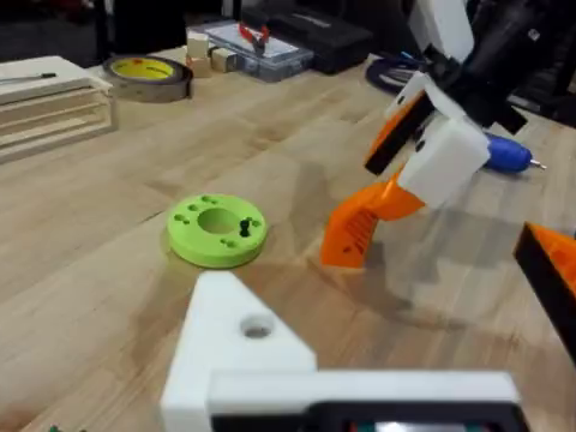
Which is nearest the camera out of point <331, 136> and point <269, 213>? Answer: point <269, 213>
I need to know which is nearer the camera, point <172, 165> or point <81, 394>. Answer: Point <81, 394>.
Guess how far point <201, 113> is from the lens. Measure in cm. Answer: Depth: 61.0cm.
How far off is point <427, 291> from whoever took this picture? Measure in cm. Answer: About 40.0cm.
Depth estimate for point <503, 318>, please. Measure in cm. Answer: Close to 38.6cm.
